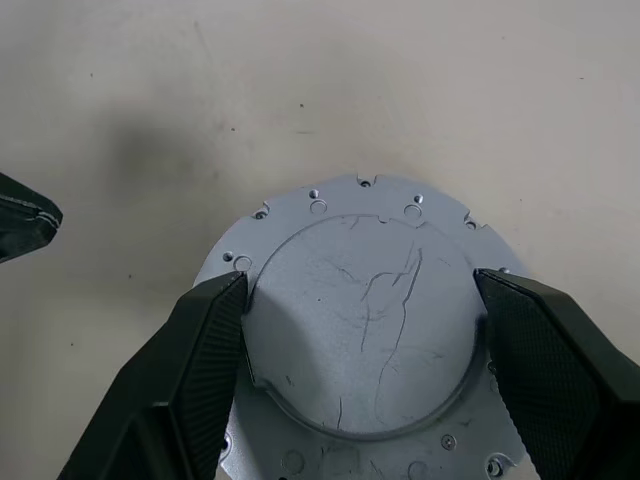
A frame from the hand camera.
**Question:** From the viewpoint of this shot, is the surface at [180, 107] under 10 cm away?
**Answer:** no

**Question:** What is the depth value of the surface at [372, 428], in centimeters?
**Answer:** about 8.1 cm

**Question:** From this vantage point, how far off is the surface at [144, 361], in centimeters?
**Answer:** about 6.3 cm

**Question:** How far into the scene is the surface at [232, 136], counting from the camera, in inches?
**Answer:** about 6.4 in

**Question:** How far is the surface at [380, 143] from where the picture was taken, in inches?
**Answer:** about 6.2 in

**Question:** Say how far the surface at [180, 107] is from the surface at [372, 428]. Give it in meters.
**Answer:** about 0.148 m

